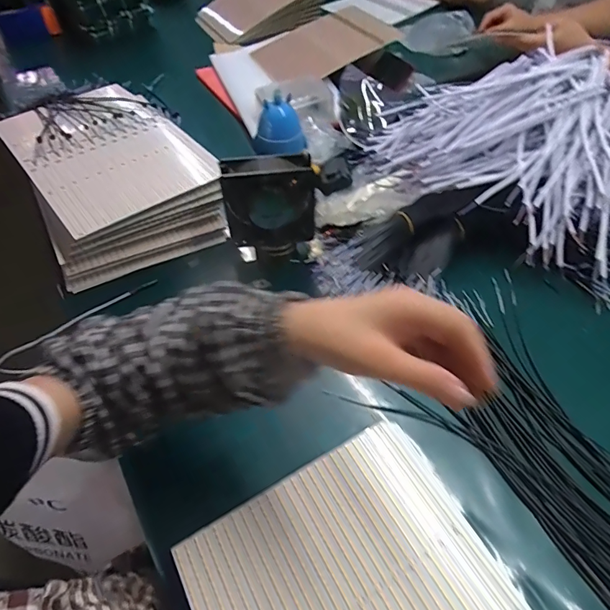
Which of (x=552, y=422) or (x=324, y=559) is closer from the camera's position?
(x=324, y=559)

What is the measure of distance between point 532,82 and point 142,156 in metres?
0.584

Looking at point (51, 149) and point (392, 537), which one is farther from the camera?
point (51, 149)

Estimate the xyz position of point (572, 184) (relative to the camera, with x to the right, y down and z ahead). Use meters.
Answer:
(0.352, -0.159, 0.558)

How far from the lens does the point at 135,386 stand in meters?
0.327

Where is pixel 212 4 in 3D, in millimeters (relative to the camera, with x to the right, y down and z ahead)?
(-236, -765, 1079)

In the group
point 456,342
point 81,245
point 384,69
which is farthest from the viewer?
point 384,69

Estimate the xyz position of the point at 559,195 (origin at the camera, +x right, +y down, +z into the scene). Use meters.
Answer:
(0.334, -0.144, 0.556)

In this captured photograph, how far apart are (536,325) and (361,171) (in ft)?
1.196

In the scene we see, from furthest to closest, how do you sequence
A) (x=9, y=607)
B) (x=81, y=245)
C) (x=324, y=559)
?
(x=81, y=245), (x=324, y=559), (x=9, y=607)

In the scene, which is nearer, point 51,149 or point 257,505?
point 257,505

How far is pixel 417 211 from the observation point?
56.4cm

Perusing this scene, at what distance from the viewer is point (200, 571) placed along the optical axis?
367 millimetres

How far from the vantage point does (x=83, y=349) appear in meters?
0.335

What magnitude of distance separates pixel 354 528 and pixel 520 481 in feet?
0.594

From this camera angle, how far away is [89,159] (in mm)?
631

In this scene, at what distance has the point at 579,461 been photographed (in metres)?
0.437

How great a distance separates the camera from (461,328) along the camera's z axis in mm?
273

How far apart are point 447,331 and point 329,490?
0.706 ft

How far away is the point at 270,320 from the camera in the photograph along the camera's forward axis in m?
0.287

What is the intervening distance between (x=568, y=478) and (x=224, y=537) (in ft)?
1.119

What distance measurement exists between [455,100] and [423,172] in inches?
4.71

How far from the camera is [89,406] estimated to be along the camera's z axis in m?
0.337
